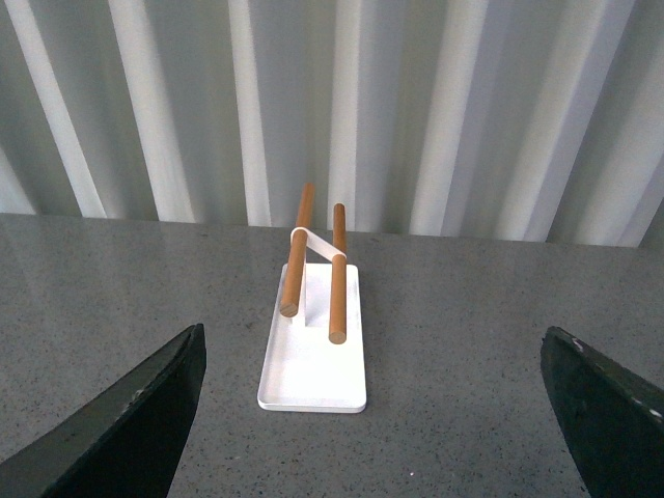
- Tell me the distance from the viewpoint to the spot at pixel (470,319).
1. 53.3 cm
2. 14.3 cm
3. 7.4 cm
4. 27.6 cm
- 1
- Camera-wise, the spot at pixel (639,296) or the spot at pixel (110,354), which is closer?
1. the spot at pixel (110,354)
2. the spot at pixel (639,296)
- 1
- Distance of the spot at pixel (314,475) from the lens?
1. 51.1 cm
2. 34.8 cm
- 2
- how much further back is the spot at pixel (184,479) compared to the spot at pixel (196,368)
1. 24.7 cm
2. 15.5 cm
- 1
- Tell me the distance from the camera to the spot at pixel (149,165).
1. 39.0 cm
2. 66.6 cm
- 2
